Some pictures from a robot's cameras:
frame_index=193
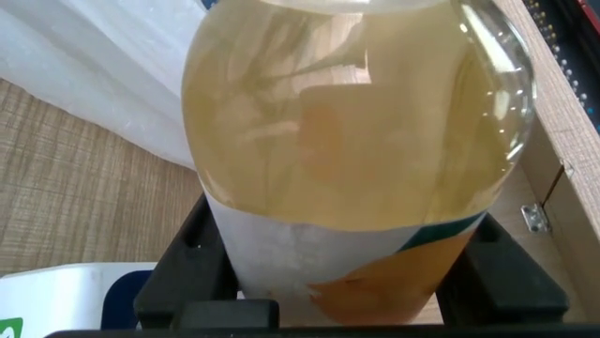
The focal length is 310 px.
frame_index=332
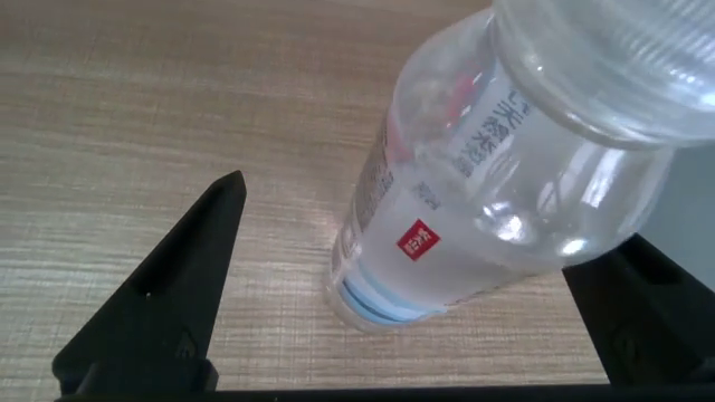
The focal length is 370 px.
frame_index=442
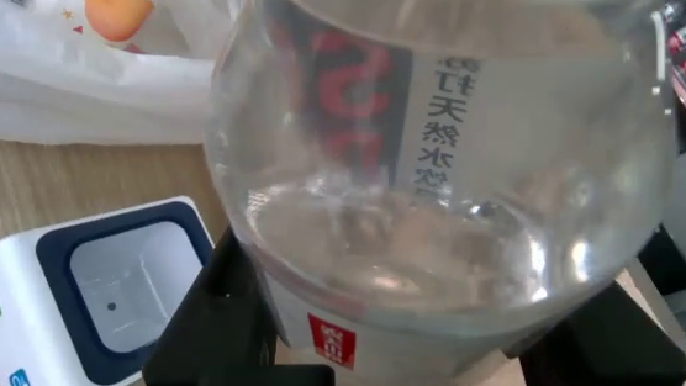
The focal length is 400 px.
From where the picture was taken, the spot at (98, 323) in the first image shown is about 10 cm away.
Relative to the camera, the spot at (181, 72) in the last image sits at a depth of 31 cm.
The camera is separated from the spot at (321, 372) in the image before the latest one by 19 cm.
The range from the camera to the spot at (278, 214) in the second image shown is 23 cm.
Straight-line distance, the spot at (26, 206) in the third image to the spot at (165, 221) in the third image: 9 cm.
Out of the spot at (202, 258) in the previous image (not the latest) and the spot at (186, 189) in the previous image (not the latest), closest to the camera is the spot at (202, 258) in the previous image (not the latest).
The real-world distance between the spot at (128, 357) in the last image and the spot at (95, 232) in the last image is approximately 8 cm.
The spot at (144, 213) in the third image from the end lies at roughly 19 cm from the camera.
